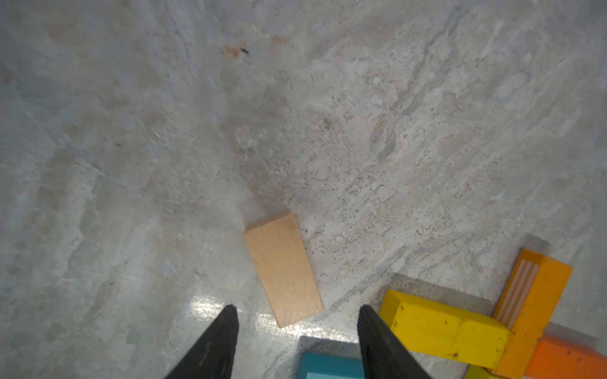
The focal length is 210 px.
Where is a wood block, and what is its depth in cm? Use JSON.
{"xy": [272, 238], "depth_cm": 11.8}
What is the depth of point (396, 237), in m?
0.14
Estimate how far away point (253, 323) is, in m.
0.14
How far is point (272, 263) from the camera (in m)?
0.12
